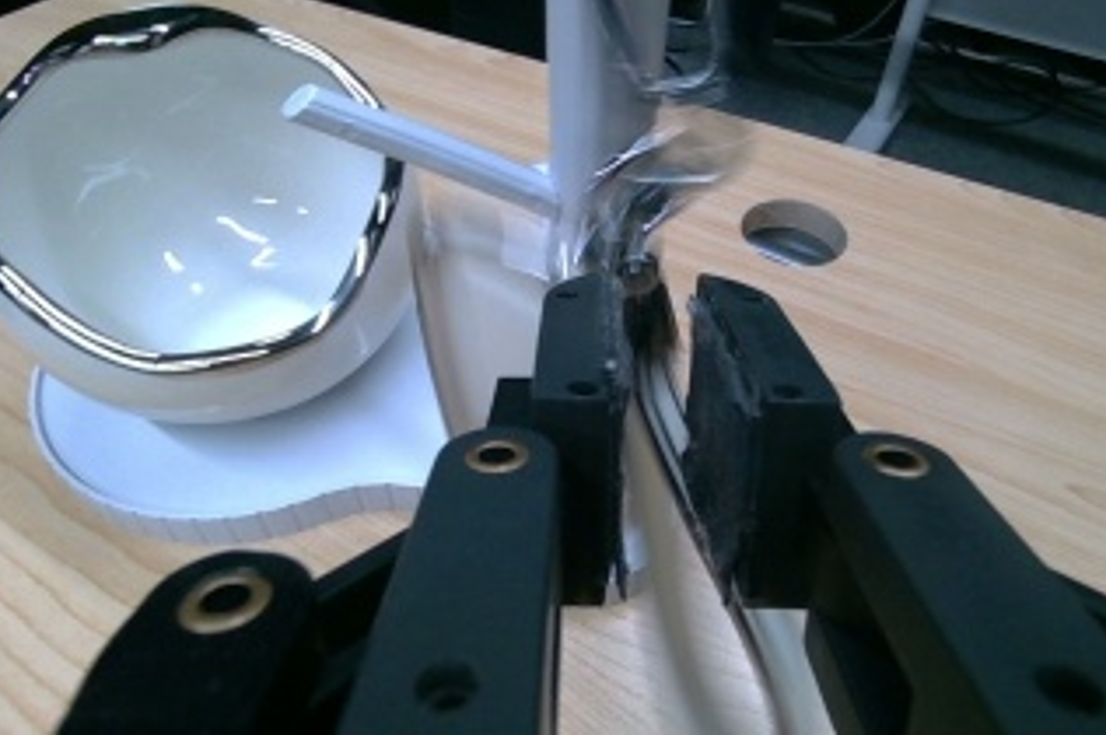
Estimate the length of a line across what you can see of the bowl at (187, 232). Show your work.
Real span ~ 12.5 cm
Edge pixels: (185, 8), (185, 421)
Span in pixels = 421 - 8 = 413 px
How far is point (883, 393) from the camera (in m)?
0.293
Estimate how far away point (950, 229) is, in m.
0.363
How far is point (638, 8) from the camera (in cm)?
11.7
